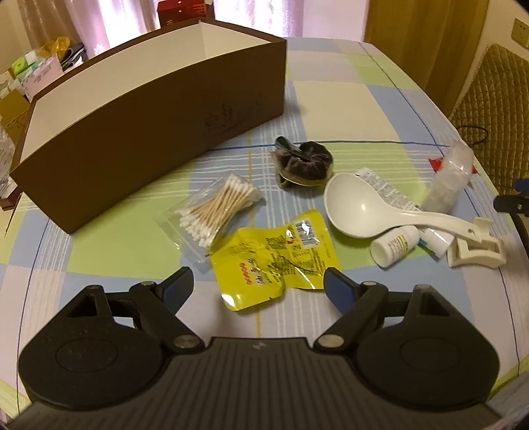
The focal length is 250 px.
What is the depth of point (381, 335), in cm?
5.7
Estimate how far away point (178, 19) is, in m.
0.354
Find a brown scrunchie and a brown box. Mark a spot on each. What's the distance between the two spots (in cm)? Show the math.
Brown scrunchie: at (304, 162), depth ≈ 23.9 cm
Brown box: at (139, 126), depth ≈ 21.1 cm
Gap in the image plane ≈ 16.6 cm
Depth gap = 23.9 - 21.1 = 2.8 cm
Distance = sqrt(gap in the image plane^2 + depth gap^2) = sqrt(16.6^2 + 2.8^2) = 16.8 cm
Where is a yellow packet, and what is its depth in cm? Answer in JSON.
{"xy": [278, 261], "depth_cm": 20.1}
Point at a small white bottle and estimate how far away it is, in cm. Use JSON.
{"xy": [393, 245], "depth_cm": 19.2}
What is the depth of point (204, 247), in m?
0.210
